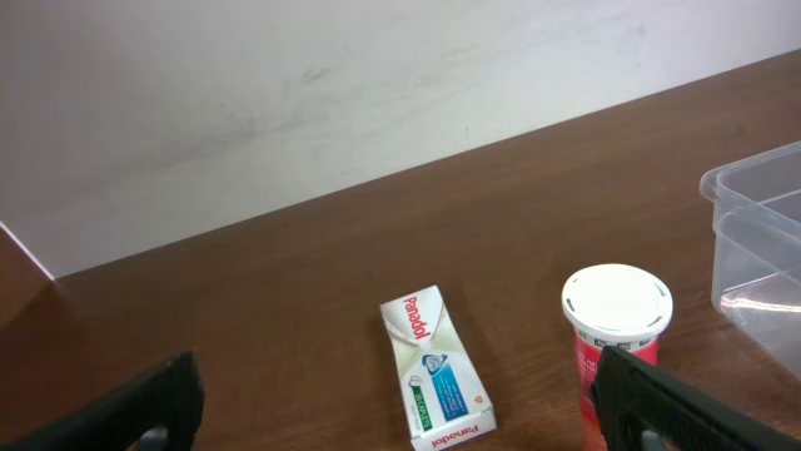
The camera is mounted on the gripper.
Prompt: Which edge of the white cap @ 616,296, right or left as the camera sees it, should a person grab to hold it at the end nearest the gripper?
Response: left

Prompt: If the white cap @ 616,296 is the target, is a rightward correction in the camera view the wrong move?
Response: no

